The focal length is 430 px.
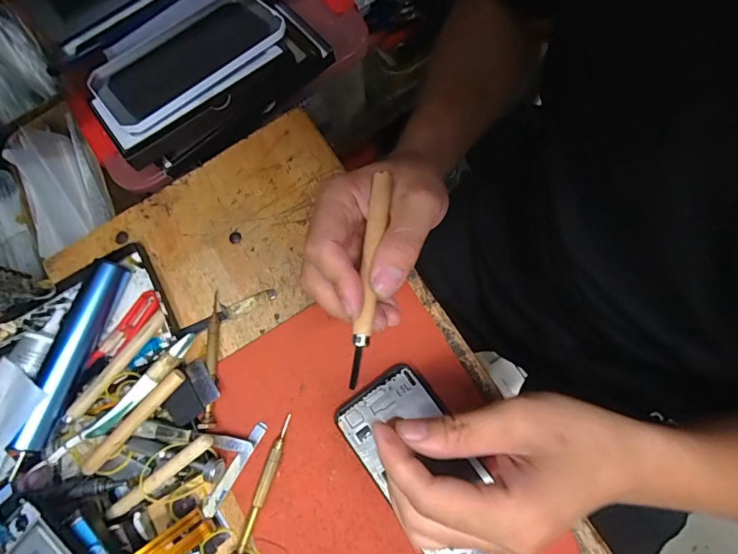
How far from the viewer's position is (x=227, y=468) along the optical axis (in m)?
0.34

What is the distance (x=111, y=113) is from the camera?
381mm

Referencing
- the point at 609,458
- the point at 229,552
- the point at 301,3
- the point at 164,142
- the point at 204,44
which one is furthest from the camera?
the point at 301,3

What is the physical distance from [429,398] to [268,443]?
13.1 centimetres

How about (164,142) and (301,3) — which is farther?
(301,3)

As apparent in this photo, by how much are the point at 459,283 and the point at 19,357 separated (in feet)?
1.46

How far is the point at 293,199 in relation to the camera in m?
0.39

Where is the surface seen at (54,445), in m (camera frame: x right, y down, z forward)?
(-0.254, 0.136, 0.347)

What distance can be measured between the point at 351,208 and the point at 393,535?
242 millimetres

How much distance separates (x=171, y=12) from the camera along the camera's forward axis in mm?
415

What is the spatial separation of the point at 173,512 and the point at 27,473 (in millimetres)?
120

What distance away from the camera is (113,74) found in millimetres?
399

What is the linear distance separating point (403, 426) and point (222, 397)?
180mm

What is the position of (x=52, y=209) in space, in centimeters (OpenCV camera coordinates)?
(-35.0, -7.5, 47.5)

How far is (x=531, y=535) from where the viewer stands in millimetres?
190

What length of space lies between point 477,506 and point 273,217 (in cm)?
28.4

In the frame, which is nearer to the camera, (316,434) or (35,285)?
(316,434)

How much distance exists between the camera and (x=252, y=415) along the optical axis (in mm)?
345

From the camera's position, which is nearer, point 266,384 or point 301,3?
point 266,384

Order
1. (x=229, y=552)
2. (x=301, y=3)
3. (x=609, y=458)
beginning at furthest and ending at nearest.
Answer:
(x=301, y=3) > (x=229, y=552) > (x=609, y=458)

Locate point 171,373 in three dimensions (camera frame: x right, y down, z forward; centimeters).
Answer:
(-15.4, 7.5, 33.5)

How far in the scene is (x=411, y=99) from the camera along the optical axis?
61.6 centimetres

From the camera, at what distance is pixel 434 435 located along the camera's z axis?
0.23 meters
